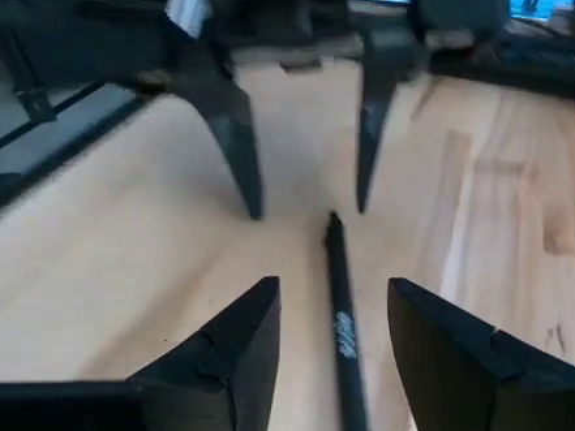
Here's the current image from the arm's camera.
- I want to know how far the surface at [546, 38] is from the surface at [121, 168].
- 35.9 cm
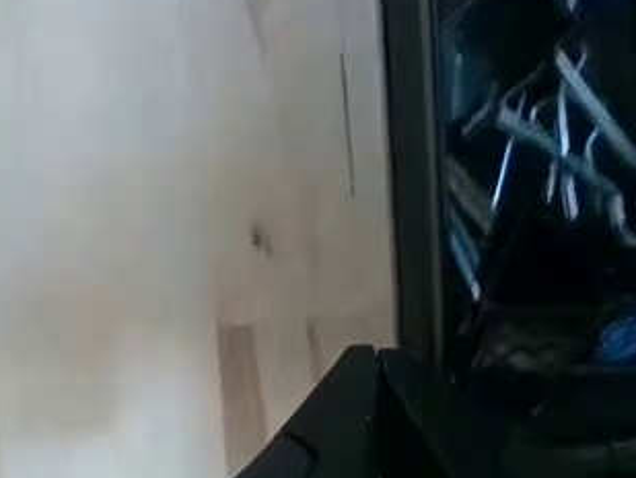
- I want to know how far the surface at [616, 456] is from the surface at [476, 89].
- 7.7 cm
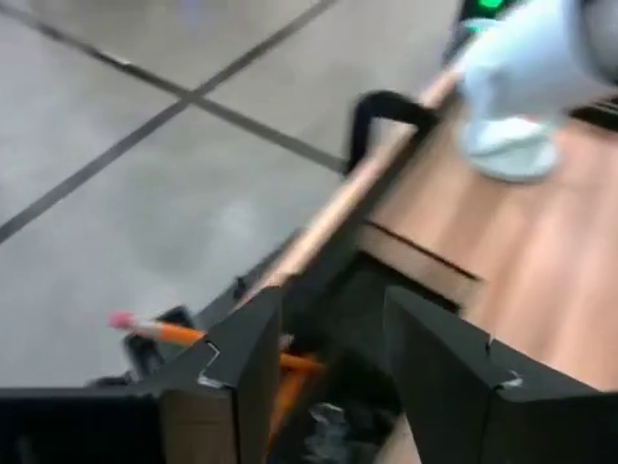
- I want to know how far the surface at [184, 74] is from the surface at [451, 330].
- 223.4 cm
